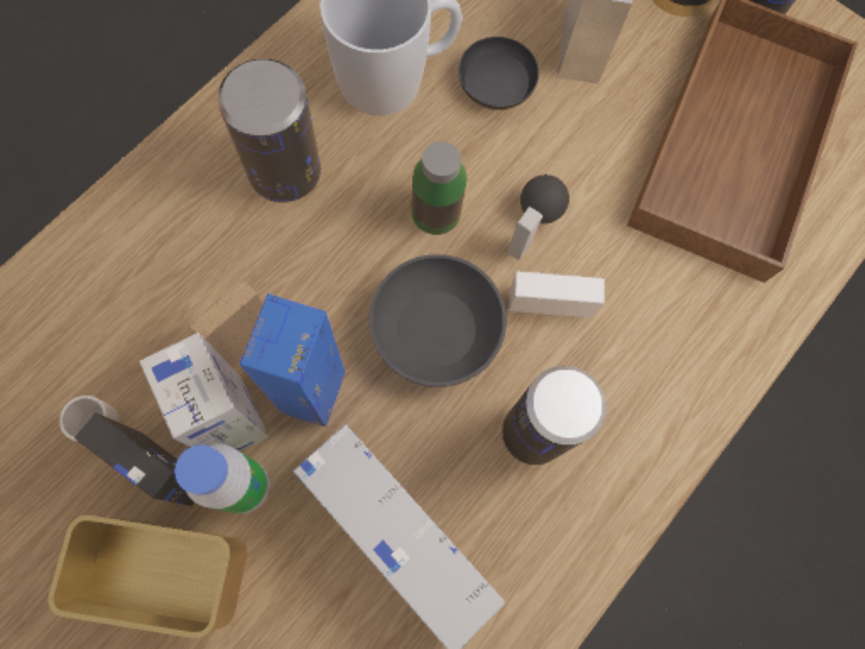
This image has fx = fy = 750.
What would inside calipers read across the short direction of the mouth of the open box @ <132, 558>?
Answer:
2.4 inches
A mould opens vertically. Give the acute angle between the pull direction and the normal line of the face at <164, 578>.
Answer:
0 degrees
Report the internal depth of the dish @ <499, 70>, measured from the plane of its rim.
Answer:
0.6 inches
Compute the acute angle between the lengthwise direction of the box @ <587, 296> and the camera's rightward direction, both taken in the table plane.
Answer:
4 degrees
